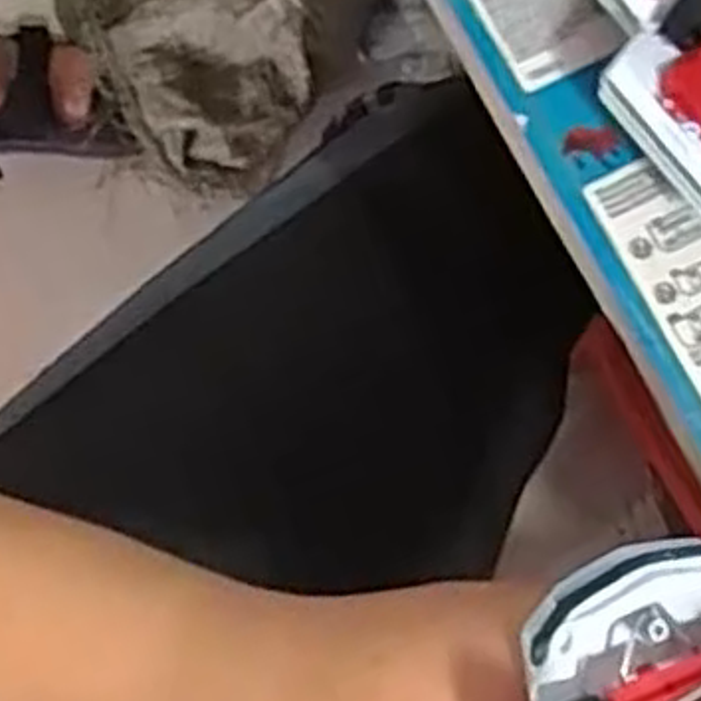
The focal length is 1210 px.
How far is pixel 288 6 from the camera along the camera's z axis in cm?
99.5

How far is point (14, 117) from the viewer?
1138 millimetres

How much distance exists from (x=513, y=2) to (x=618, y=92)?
0.06 meters

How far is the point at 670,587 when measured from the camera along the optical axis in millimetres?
243

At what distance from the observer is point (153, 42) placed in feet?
3.48

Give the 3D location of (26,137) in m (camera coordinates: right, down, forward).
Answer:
(-0.294, -0.195, 1.140)

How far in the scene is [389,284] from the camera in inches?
21.14

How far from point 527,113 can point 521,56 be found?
1.7cm

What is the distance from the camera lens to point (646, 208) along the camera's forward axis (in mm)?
323

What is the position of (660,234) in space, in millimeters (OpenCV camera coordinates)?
(84, -31, 321)

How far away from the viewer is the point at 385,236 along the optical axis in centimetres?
53.1

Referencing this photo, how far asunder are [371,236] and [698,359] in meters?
0.24

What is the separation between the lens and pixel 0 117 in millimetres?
1136

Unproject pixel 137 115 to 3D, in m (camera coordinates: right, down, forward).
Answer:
(-0.187, -0.209, 1.094)

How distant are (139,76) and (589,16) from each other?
2.584ft

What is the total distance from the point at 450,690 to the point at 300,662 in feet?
0.10

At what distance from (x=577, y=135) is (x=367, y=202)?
0.20 m

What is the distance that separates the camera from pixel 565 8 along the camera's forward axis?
13.40 inches
